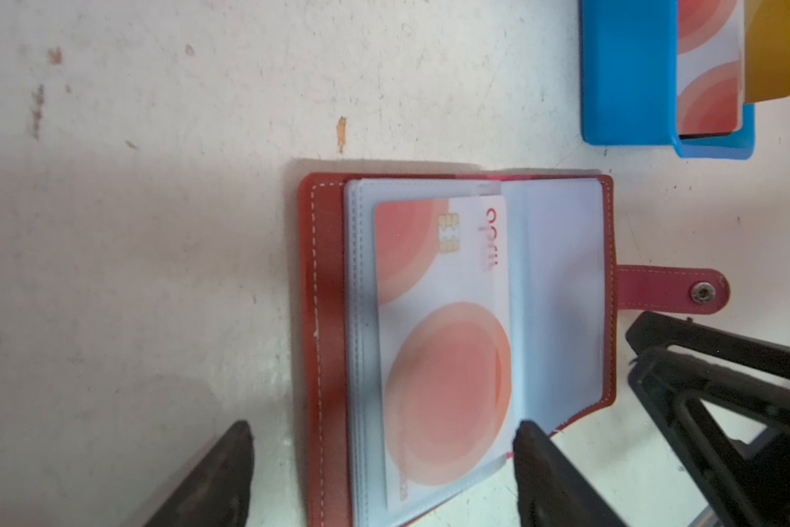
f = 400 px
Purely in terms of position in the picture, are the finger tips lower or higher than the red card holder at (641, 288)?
lower
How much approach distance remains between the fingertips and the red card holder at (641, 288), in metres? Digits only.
0.098
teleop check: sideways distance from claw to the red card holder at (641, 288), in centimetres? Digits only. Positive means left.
-12.7
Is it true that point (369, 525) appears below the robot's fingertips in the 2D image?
yes
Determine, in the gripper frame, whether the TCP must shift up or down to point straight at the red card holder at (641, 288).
down
